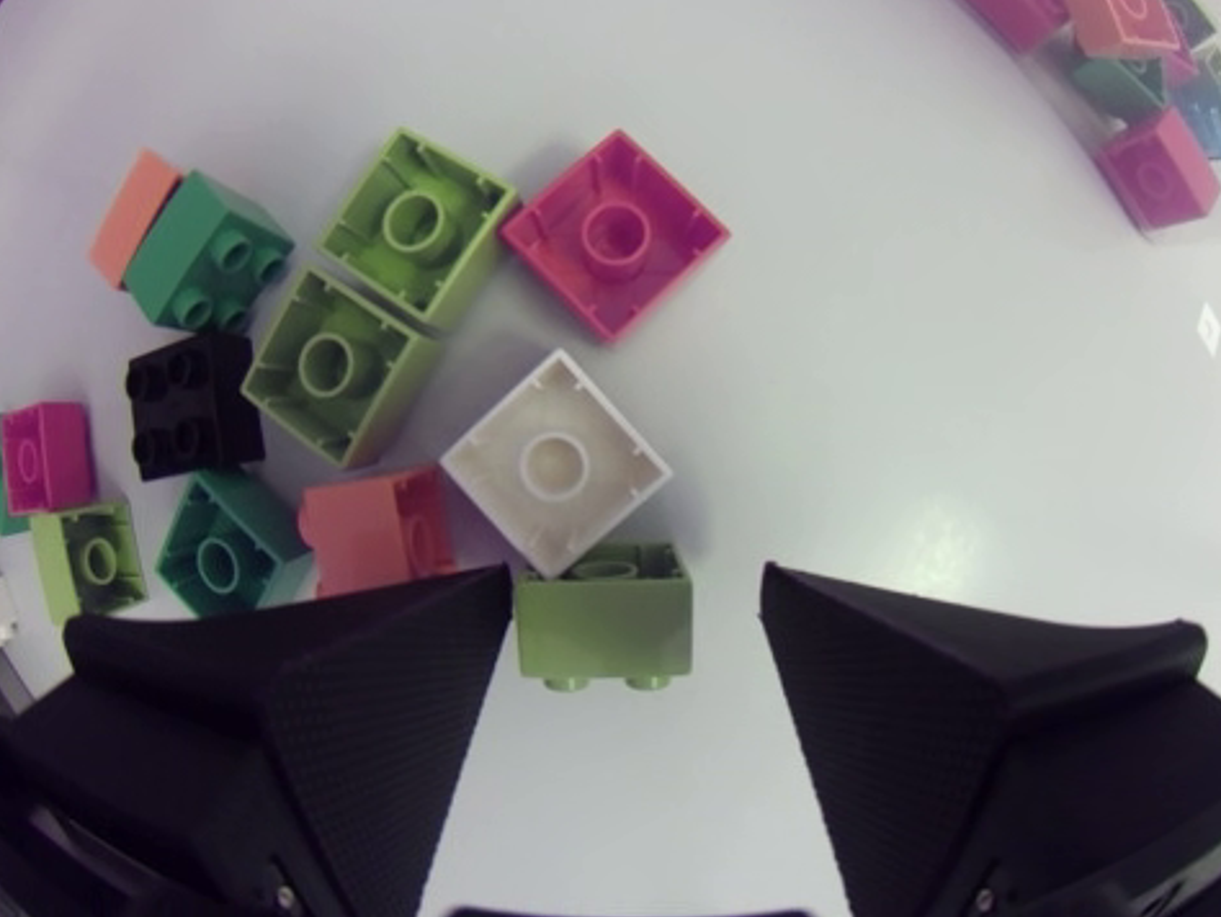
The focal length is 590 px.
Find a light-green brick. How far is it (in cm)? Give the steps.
Pixel: (604, 616)
Endpoints: (516, 615), (691, 615)
Apparent span = 691 - 516 = 175 px
Actual span ≈ 3.2 cm
Depth = focal length * actual span / apparent span = 590 * 3.2 / 175 = 10.8 cm
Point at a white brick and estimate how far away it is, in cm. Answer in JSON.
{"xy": [557, 464], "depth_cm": 10.9}
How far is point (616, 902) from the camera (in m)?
0.133
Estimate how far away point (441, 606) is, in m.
0.078
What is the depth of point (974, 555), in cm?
13.5
